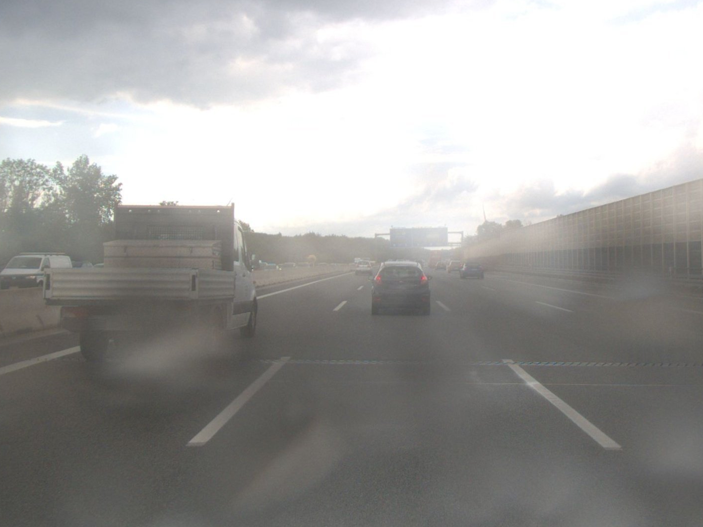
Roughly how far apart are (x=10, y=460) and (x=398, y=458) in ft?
9.78

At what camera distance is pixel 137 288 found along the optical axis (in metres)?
9.27

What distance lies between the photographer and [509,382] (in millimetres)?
9973

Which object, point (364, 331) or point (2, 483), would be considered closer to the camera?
point (2, 483)

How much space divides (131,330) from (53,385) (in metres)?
1.29

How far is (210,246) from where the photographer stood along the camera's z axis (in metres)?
12.0

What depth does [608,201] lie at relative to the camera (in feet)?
189

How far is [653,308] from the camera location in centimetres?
2472

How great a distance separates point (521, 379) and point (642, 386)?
150cm

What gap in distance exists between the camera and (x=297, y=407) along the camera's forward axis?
330 inches

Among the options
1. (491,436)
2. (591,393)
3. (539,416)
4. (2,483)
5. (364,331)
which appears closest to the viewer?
(2,483)

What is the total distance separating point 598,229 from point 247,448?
2282 inches

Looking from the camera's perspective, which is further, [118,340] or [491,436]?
[118,340]

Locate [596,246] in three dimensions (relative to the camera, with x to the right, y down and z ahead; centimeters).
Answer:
(1920, -130, 6174)

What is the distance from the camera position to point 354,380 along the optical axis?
33.9 feet

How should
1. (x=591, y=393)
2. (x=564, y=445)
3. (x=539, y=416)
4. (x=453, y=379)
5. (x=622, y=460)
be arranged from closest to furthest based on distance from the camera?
(x=622, y=460) → (x=564, y=445) → (x=539, y=416) → (x=591, y=393) → (x=453, y=379)

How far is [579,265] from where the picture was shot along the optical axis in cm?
6769

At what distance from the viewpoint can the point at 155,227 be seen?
1206cm

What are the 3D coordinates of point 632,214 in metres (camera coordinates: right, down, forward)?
(18.52, -3.04, 51.79)

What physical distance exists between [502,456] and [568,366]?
5.56 meters

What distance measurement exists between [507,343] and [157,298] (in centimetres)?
739

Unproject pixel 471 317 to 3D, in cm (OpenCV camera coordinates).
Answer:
(320, 136, 2129)

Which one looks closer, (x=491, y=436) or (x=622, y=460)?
(x=622, y=460)
